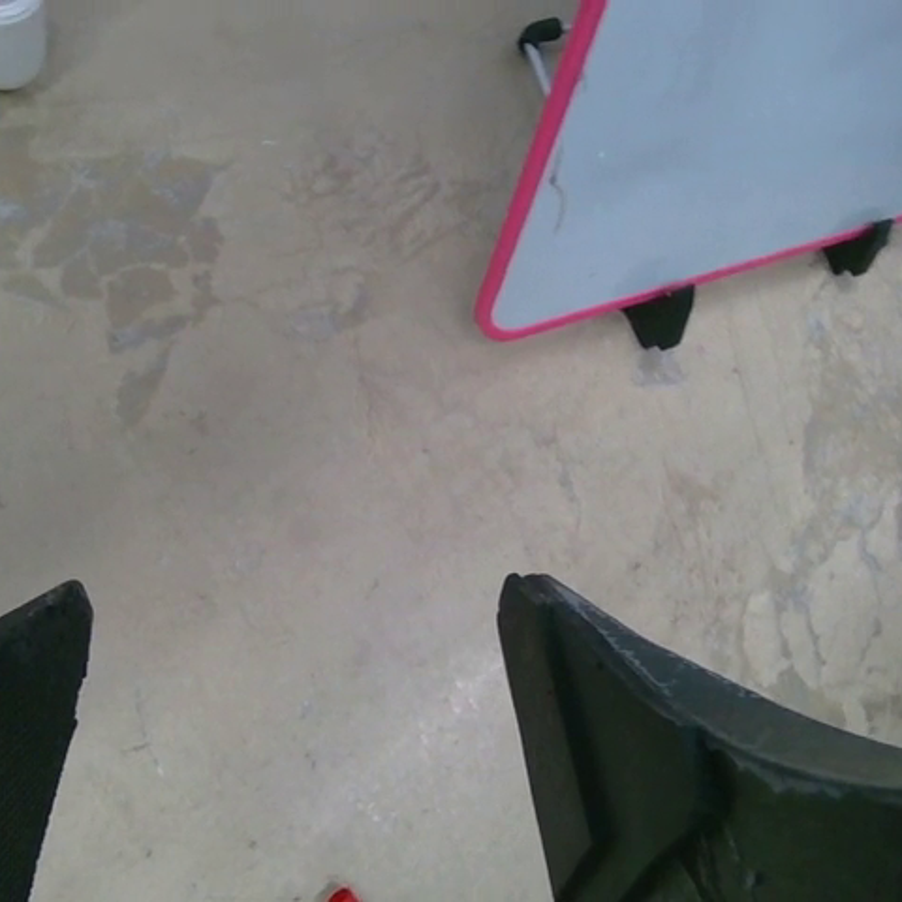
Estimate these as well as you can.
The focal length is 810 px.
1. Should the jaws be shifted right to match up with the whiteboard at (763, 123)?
yes
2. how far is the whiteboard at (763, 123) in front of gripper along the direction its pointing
21.8 cm
